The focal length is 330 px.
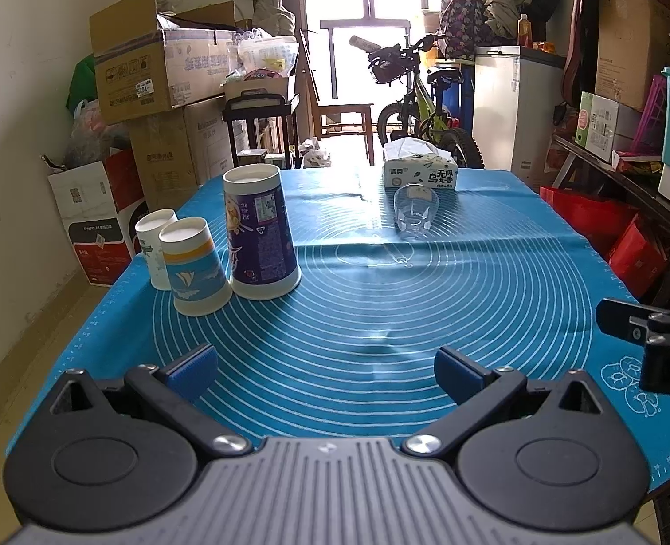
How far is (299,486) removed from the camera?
0.157 ft

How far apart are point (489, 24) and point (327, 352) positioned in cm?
194.6

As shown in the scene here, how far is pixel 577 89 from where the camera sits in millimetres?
870

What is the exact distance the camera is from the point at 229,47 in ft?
2.54

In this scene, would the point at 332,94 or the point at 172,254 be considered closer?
the point at 172,254

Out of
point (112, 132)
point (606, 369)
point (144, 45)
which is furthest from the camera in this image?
point (112, 132)

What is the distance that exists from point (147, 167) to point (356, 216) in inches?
29.54

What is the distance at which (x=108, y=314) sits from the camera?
313mm

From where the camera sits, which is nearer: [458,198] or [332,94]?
[458,198]

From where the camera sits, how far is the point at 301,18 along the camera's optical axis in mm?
1736

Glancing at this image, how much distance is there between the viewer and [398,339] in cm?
27.8

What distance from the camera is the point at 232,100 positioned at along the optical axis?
804 mm

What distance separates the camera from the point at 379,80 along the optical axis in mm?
1377

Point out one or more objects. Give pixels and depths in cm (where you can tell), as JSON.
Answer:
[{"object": "bicycle", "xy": [420, 112], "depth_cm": 128.5}, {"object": "tissue box", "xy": [419, 170], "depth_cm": 53.1}, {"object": "blue mat", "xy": [372, 316], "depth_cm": 30.5}, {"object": "white freezer", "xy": [515, 112], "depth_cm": 118.1}, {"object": "clear plastic cup", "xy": [413, 215]}]

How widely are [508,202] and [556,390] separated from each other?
510 mm

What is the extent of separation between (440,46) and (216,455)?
2.23m

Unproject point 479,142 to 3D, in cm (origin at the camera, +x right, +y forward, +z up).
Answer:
(84.3, 169.4, 75.3)

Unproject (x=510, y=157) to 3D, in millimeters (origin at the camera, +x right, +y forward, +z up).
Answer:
(819, 1322, 532)
